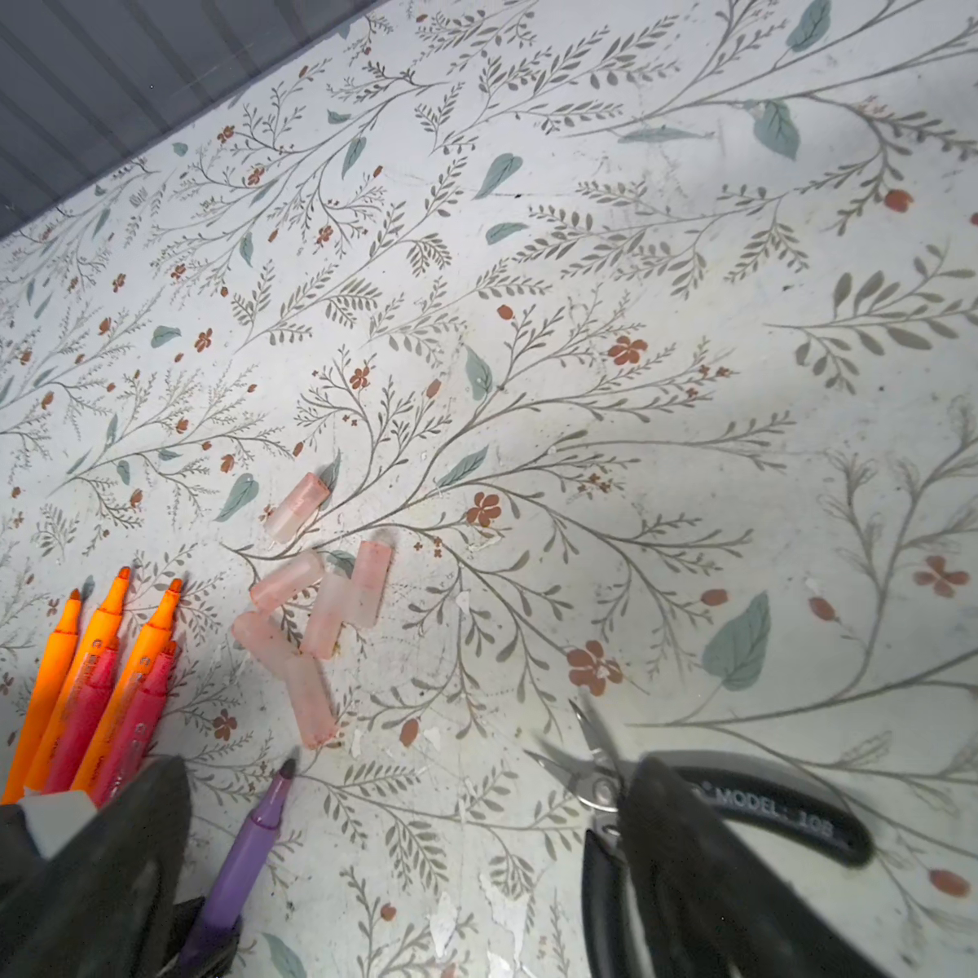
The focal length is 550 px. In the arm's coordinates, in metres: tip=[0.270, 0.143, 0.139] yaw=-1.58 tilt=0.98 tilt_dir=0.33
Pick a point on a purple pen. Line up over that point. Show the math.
Purple pen: at (258, 833)
Spot straight below the gripper: (569, 772)
Offset right in the image ≈ -0.131 m
Offset up in the image ≈ -0.025 m
Image right, in the arm's axes = (cos(yaw), sin(yaw)) = (cos(-1.58), sin(-1.58)) = (-0.009, -1.000)
Image up, in the arm's axes = (-sin(yaw), cos(yaw)) = (1.000, -0.009)
Move = offset right × image right + offset up × image up = -0.131 × (-0.009, -1.000) + (-0.025) × (1.000, -0.009) = (-0.024, 0.131) m
Goal = tip + move = (0.270, 0.143) + (-0.024, 0.131) = (0.246, 0.274) m
Distance to move = √((-0.024)² + 0.131²) = 0.133 m
Lined up before the move (within 0.02 m)? 0.133 ≥ 0.02, so no
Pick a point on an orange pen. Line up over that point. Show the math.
Orange pen: at (63, 640)
Spot straight below the gripper: (569, 772)
Offset right in the image ≈ -0.292 m
Offset up in the image ≈ 0.060 m
Image right, in the arm's axes = (cos(yaw), sin(yaw)) = (cos(-1.58), sin(-1.58)) = (-0.009, -1.000)
Image up, in the arm's axes = (-sin(yaw), cos(yaw)) = (1.000, -0.009)
Move = offset right × image right + offset up × image up = -0.292 × (-0.009, -1.000) + 0.060 × (1.000, -0.009) = (0.063, 0.291) m
Goal = tip + move = (0.270, 0.143) + (0.063, 0.291) = (0.333, 0.434) m
Distance to move = √(0.063² + 0.291²) = 0.298 m
Lined up before the move (within 0.02 m)? 0.298 ≥ 0.02, so no
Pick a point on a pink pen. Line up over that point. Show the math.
Pink pen: at (128, 748)
Spot straight below the gripper: (569, 772)
Offset right in the image ≈ -0.220 m
Offset up in the image ≈ 0.005 m
Image right, in the arm's axes = (cos(yaw), sin(yaw)) = (cos(-1.58), sin(-1.58)) = (-0.009, -1.000)
Image up, in the arm's axes = (-sin(yaw), cos(yaw)) = (1.000, -0.009)
Move = offset right × image right + offset up × image up = -0.220 × (-0.009, -1.000) + 0.005 × (1.000, -0.009) = (0.007, 0.220) m
Goal = tip + move = (0.270, 0.143) + (0.007, 0.220) = (0.277, 0.363) m
Distance to move = √(0.007² + 0.220²) = 0.220 m
Lined up before the move (within 0.02 m)? 0.220 ≥ 0.02, so no
